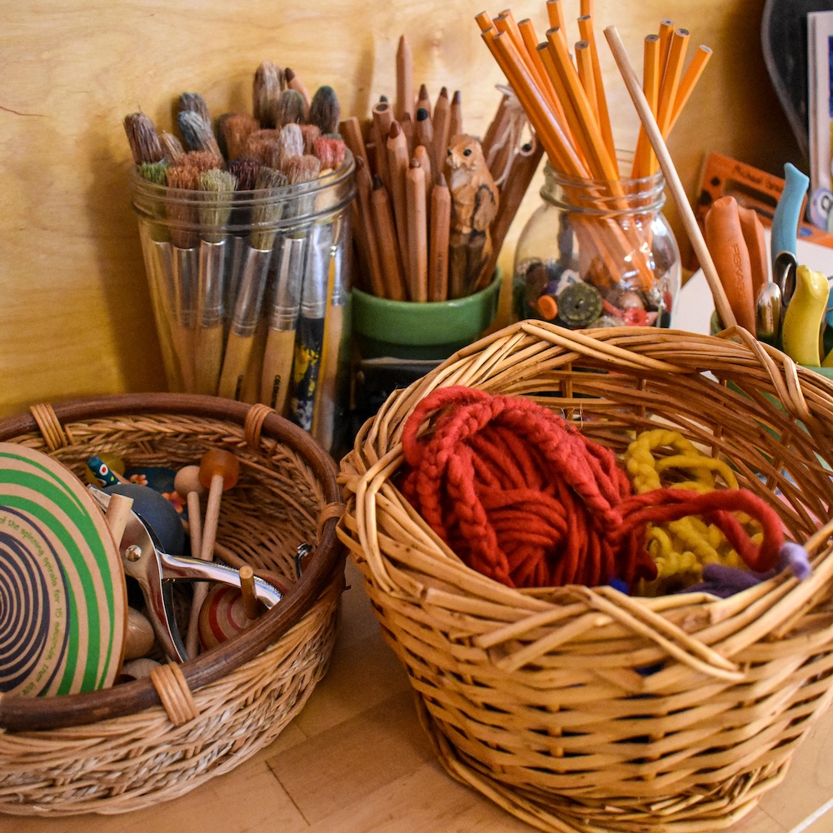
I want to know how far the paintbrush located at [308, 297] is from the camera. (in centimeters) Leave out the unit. 63
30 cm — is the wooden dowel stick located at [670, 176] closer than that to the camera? No
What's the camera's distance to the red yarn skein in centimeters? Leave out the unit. 51
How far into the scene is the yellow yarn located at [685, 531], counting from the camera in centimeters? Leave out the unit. 54
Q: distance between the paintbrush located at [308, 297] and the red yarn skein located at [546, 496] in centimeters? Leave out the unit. 19
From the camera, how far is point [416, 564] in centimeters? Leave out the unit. 47
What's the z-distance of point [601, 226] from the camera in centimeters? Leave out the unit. 66
